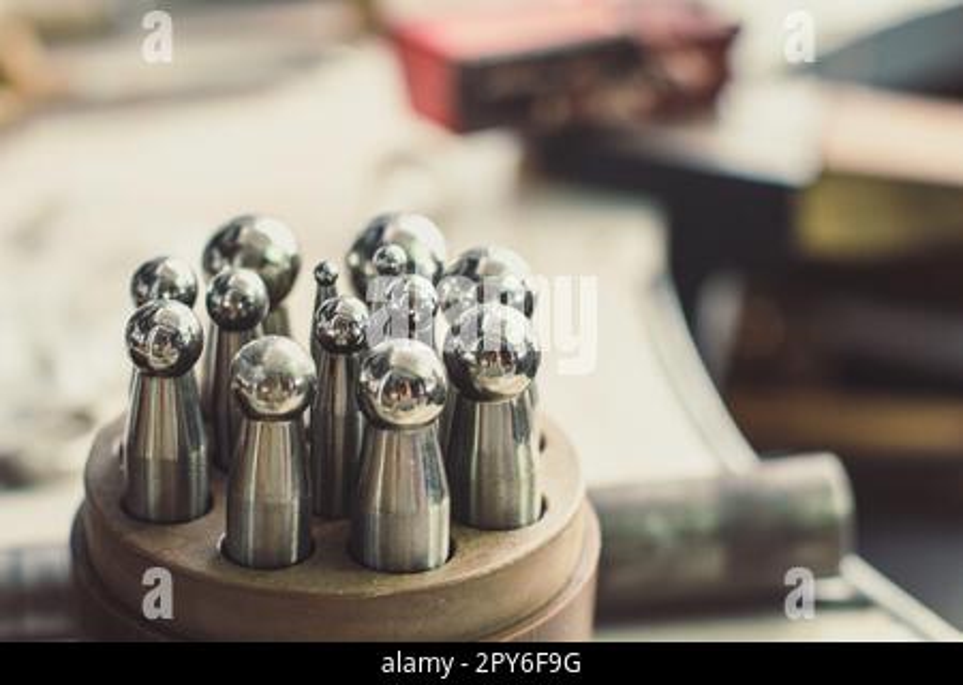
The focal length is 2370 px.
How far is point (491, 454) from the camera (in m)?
0.502
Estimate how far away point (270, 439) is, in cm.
48.8
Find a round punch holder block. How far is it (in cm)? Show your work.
Pixel: (330, 574)
Edges: (73, 574), (591, 574)
Span in pixels = 591 - 73 = 518 px
Real span: about 10.7 cm
Depth = focal length * real span / span in pixels = 2370 * 10.7 / 518 = 49.0 cm
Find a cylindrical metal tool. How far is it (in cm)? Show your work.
Pixel: (401, 461)
Edges: (401, 572), (403, 339)
Span in pixels = sqrt((403 - 401)^2 + (572 - 339)^2) = 233 px
Real span: about 4.8 cm
Depth = focal length * real span / span in pixels = 2370 * 4.8 / 233 = 48.8 cm
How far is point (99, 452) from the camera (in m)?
0.527
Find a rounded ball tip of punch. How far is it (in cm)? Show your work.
Pixel: (401, 236)
Edges: (347, 257), (444, 238)
Span in pixels = sqrt((444 - 347)^2 + (257 - 238)^2) = 99 px
Real span: about 2.2 cm
Depth = focal length * real span / span in pixels = 2370 * 2.2 / 99 = 52.7 cm
